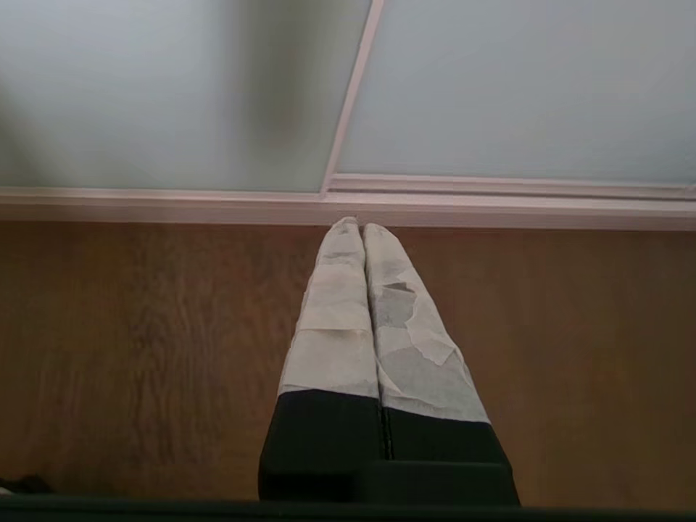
From the camera's viewpoint, the closer of point (x=8, y=243) and point (x=102, y=135) is point (x=102, y=135).
In this image, the depth of point (x=236, y=68) is roughly 0.51 m.
From the camera, point (x=535, y=207) is more distant than point (x=78, y=485) by 0.26 m.
In this image, the depth of point (x=280, y=321) is roughly 0.76 m.
From the lens, point (x=631, y=375) is about 0.88 m away.
From point (x=8, y=243) to point (x=78, y=485) it is 0.40 m.
Taking depth into account, point (x=102, y=135) and point (x=280, y=321) are 0.38 m apart.
The vector from point (x=631, y=375) to point (x=535, y=207) has a length of 0.35 m.
